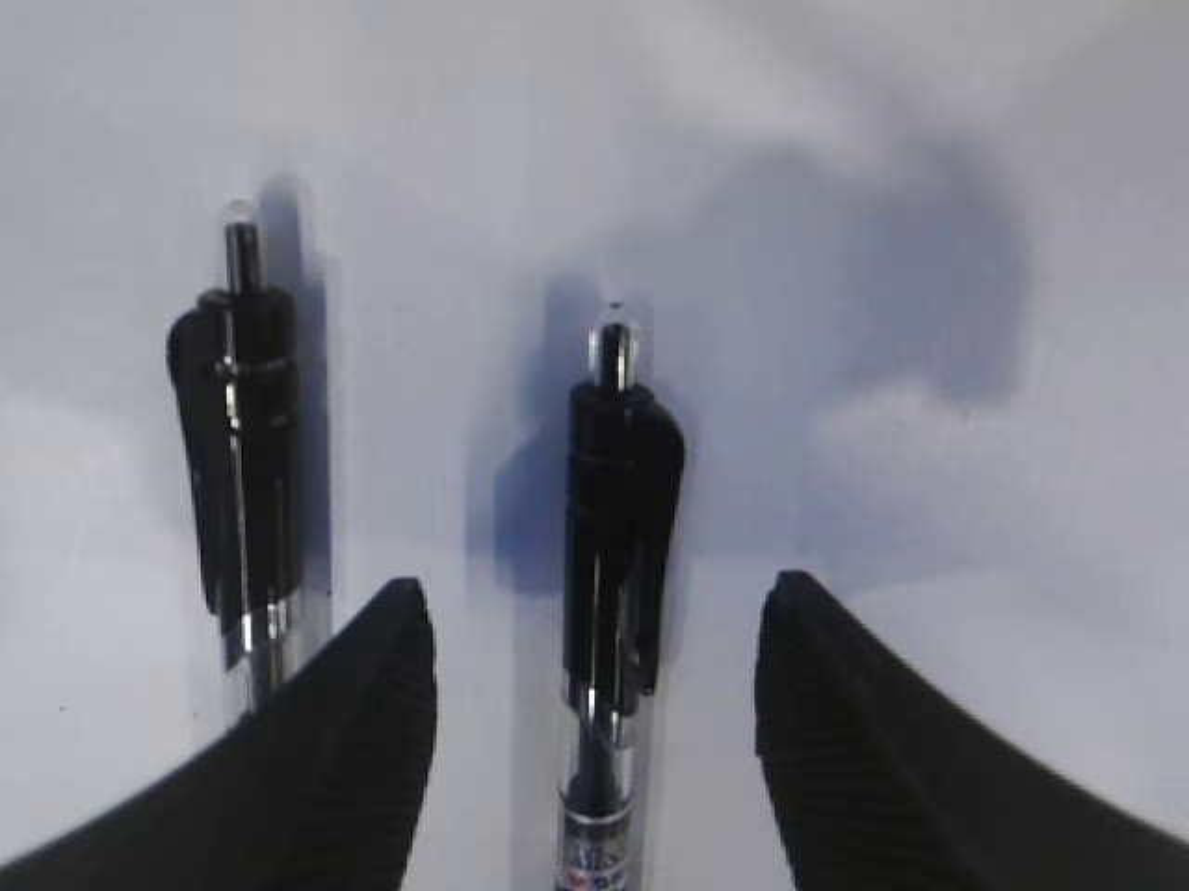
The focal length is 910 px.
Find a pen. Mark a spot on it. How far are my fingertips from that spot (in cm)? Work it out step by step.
Where the fingertips would meet: pixel (589, 601), depth ≈ 12.1 cm
Pen: pixel (625, 440), depth ≈ 12.0 cm
Ahead = object depth - fingertip depth = 12.0 - 12.1 = -0.1 cm
Right of the fingertips ≈ 0.5 cm
Down from the fingertips ≈ -2.1 cm
Distance = √(ahead² + right² + down²) = √((-0.1)² + 0.5² + (-2.1)²) = 2.2 cm
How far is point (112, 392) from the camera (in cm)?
12.8
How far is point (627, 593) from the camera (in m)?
0.128
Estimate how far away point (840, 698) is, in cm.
8.8
